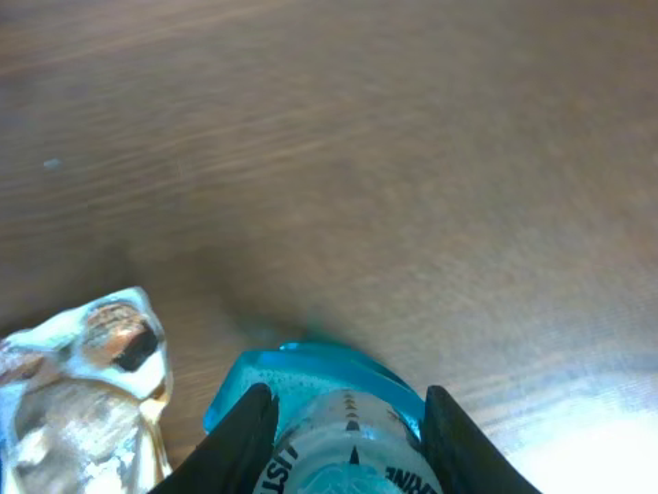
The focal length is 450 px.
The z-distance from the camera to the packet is 8.2 in.
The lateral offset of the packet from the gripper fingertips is 5.7 in left.
